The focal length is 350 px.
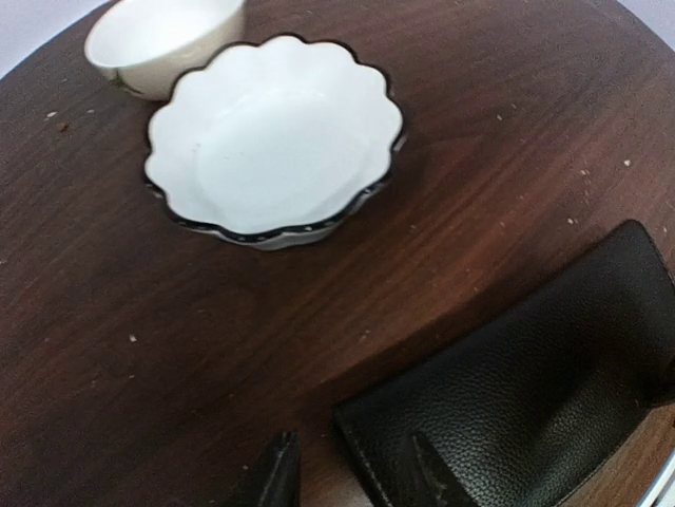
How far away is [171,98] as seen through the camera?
17.2 centimetres

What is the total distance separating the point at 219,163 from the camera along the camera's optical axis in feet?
0.642

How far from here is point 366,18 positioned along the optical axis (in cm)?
25.9

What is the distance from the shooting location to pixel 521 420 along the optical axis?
14.2 cm

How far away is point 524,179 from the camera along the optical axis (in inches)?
8.24

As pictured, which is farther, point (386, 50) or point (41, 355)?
point (386, 50)

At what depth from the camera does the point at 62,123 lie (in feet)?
0.730

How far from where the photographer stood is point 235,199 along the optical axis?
0.190 metres

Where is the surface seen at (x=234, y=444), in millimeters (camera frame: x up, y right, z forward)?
(-90, -56, 157)

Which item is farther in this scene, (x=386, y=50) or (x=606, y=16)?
(x=606, y=16)

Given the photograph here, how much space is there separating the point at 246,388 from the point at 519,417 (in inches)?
5.27

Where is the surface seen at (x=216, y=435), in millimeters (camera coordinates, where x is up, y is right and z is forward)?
(-87, -66, 158)

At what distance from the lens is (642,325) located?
156 mm

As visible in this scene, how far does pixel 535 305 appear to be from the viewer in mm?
162

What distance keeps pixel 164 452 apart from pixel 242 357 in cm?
7.0

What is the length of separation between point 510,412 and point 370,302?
89 mm

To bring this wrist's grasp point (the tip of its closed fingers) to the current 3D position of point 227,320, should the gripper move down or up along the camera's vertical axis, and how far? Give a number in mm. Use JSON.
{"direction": "up", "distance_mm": 23}

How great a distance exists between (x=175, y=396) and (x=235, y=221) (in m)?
0.100

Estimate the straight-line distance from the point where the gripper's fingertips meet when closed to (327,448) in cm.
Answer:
7.6

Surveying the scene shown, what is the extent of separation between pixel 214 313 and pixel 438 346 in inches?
4.65

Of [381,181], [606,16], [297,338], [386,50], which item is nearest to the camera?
[381,181]

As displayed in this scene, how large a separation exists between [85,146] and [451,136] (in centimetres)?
27.1

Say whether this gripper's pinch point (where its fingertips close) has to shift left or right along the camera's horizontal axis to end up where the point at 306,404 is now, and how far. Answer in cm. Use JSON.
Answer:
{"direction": "left", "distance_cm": 2.1}

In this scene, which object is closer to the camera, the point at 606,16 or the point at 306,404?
the point at 306,404

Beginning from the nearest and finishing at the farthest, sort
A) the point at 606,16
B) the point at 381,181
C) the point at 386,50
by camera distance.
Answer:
the point at 381,181 < the point at 386,50 < the point at 606,16

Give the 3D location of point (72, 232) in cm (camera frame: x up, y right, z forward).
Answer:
(2.1, -18.5, 19.1)

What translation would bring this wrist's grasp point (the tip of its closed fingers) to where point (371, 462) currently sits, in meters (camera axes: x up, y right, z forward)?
(-0.032, 0.010, 0.043)
